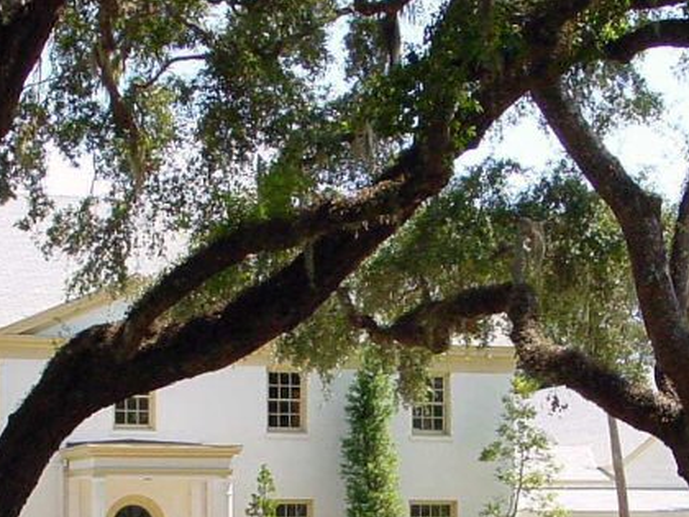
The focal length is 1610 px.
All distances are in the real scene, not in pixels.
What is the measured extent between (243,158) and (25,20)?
353 cm

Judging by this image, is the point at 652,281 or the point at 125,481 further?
the point at 125,481

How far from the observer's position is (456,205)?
20.5 meters

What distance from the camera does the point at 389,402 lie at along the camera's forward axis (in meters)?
32.6

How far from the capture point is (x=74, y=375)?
15.5 m

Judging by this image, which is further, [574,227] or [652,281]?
[574,227]

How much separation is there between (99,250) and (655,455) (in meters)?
21.7

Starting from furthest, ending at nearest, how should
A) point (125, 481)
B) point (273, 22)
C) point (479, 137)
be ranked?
point (125, 481), point (273, 22), point (479, 137)

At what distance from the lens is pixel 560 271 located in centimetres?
2085

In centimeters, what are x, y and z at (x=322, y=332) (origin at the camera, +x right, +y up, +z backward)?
(-30, -101, -2186)

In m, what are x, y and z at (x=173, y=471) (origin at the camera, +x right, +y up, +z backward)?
(-3.22, -4.00, -29.97)

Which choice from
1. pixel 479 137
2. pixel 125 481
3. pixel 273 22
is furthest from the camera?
pixel 125 481

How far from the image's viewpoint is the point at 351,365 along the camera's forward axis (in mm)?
31592

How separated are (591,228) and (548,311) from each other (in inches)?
59.5

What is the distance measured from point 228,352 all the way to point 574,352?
384 cm

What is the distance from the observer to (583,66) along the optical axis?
15.5 m

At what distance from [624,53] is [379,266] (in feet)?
22.8

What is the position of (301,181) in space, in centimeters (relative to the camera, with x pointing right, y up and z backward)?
(-40, 70, -1479)

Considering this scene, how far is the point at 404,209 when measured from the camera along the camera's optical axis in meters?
14.2

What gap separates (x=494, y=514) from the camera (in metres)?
33.4

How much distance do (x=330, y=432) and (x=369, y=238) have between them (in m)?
18.9

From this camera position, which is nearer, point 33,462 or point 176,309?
point 33,462

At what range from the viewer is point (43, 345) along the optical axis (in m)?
31.3
